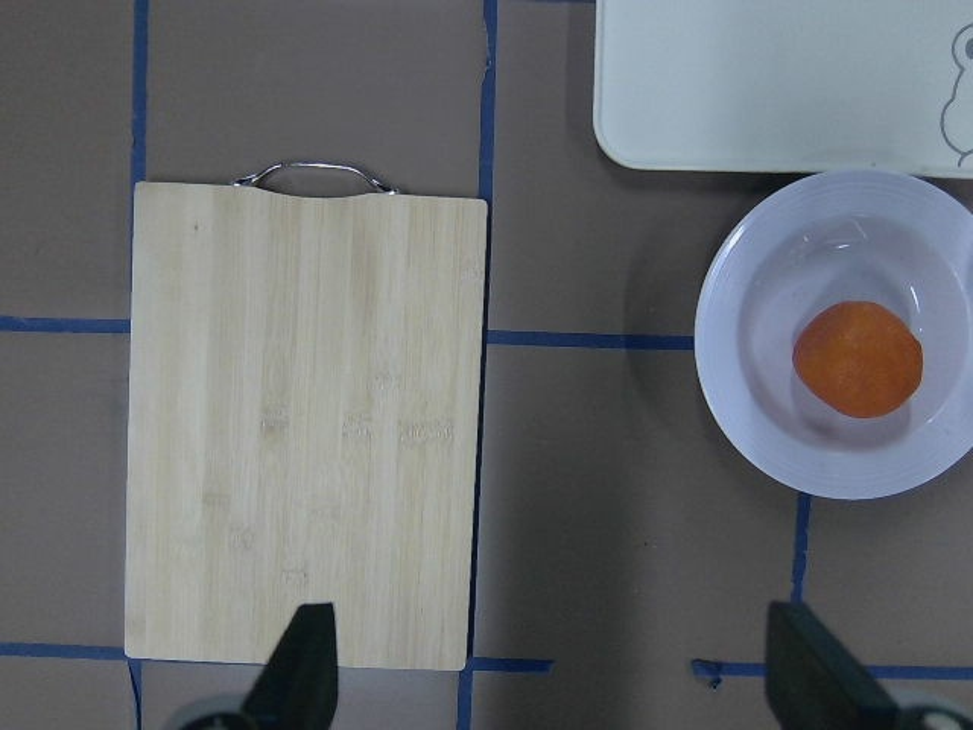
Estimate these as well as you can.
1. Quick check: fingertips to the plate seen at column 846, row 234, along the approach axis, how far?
34.1 centimetres
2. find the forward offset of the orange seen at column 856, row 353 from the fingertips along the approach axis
28.9 centimetres
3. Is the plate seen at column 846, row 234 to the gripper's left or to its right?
right
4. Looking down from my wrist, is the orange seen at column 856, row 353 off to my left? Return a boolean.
false
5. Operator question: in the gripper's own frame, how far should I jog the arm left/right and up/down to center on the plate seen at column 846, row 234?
right 22.9 centimetres and up 11.1 centimetres
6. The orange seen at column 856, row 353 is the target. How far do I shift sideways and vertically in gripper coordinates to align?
right 21.5 centimetres and up 3.4 centimetres
